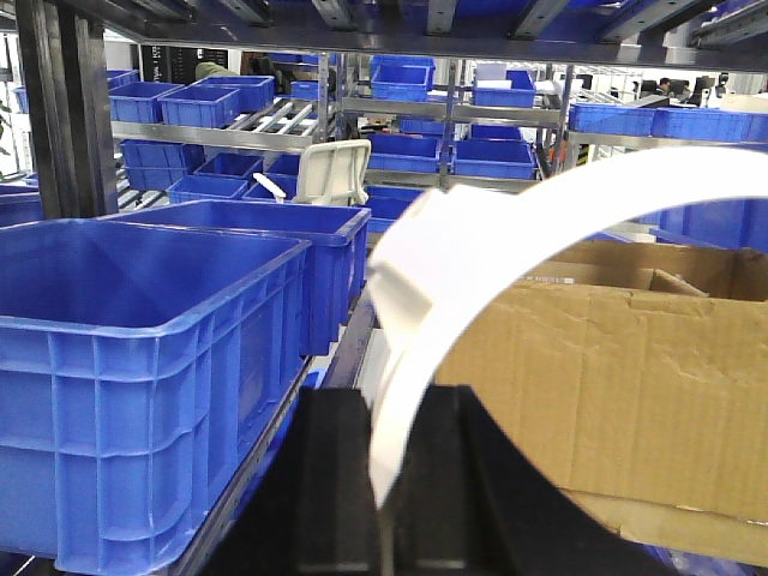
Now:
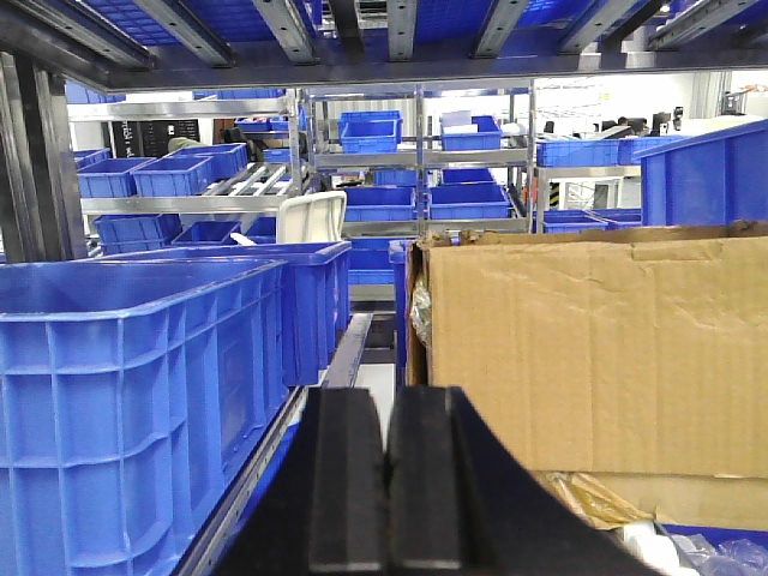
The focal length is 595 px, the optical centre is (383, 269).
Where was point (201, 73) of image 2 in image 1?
[237, 30]
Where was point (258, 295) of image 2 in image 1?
[282, 282]
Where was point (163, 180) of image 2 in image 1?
[190, 110]
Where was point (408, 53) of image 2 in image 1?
[446, 28]
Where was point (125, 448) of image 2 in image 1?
[154, 443]
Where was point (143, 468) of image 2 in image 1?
[168, 459]
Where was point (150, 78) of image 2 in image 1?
[187, 31]
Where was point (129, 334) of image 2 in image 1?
[163, 348]
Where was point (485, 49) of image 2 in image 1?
[524, 32]
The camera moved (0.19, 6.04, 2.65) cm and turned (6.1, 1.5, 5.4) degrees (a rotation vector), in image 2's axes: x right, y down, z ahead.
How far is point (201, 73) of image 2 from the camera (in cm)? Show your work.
Same point in image 1: (237, 30)
Lens distortion: small
Without the rotation = (237, 30) rotated by (-6.1, -1.5, -5.4) degrees = (207, 114)
Shift in y = 114 - 73 = 41 px
Pixels from centre = 114 - 269 = -155 px
Depth = (focal length × move down - pixels from centre × move ahead) / shift = (595 × 6.04 - (-155) × 2.65) / 41 = (3593.8 - (-410.75)) / 41 = 4004.55 / 41 = 97.7 cm
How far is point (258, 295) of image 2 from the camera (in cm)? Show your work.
Same point in image 1: (282, 282)
Lens distortion: small
Without the rotation = (282, 282) rotated by (-6.1, -1.5, -5.4) degrees = (270, 356)
Shift in y = 356 - 295 = 61 px
Pixels from centre = 356 - 269 = 87 px
Depth = (focal length × move down - pixels from centre × move ahead) / shift = (595 × 6.04 - 87 × 2.65) / 61 = (3593.8 - 230.55) / 61 = 3363.25 / 61 = 55.1 cm
